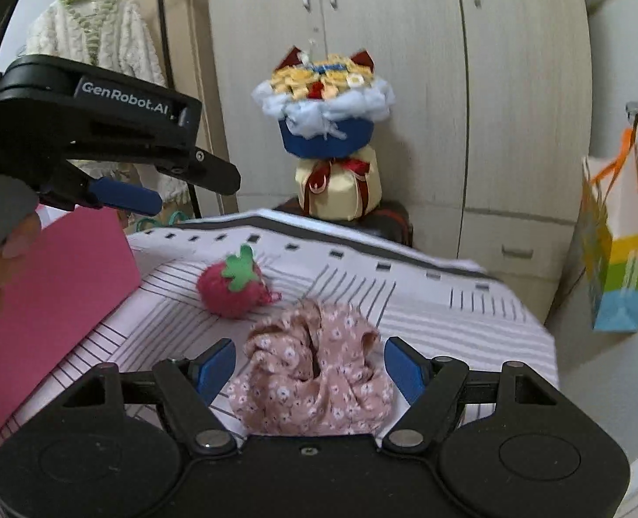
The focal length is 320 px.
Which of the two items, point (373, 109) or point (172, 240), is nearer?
point (172, 240)

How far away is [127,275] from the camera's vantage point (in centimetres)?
28.9

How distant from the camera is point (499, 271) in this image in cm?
84.6

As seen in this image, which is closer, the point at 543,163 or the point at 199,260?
the point at 199,260

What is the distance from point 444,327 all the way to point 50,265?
0.325 metres

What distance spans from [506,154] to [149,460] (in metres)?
0.864

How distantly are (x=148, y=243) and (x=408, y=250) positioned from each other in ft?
1.173

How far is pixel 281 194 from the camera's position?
969 millimetres

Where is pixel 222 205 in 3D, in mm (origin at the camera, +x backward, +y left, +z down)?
(-1220, 371, -208)

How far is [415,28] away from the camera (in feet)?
2.000

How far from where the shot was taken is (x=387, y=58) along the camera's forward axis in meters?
0.675

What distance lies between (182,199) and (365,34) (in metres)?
0.916

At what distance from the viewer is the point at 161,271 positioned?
0.330 meters

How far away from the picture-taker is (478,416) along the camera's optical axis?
16.2cm

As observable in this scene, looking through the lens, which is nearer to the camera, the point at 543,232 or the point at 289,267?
the point at 289,267

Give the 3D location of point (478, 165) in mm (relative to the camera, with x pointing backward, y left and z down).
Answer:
(-729, -401, -237)

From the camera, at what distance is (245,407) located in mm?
158
